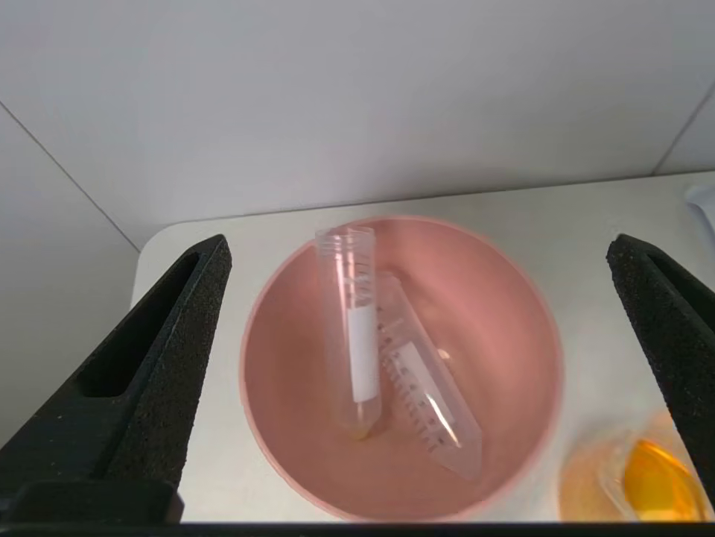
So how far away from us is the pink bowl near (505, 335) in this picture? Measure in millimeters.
The depth is 256 millimeters.
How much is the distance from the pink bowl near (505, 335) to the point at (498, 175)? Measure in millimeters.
Just about 133 millimeters.
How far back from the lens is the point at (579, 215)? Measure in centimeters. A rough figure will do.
Estimated at 34 centimeters.
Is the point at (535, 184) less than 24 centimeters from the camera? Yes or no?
No.
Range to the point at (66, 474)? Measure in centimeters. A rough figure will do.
Roughly 6 centimeters from the viewpoint.
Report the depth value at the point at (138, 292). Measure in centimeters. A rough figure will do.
Looks like 33 centimeters.
